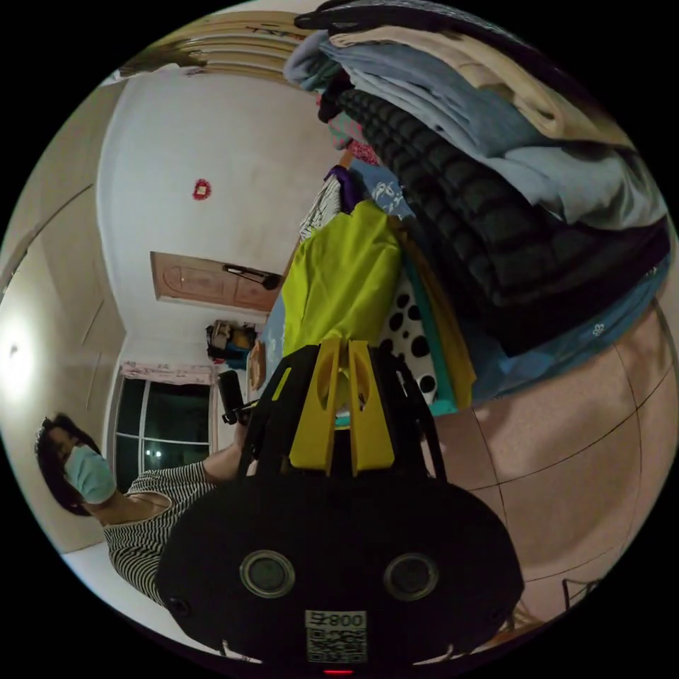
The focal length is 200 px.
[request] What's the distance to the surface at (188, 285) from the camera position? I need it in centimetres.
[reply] around 334.2 centimetres
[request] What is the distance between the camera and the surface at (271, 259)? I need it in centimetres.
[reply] around 350.9 centimetres
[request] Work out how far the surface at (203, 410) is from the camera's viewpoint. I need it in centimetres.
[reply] around 405.0 centimetres
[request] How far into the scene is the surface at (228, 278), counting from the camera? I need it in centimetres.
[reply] around 356.1 centimetres
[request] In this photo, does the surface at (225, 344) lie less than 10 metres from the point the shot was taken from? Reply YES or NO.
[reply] YES
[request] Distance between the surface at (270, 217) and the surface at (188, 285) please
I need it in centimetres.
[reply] around 229.5 centimetres
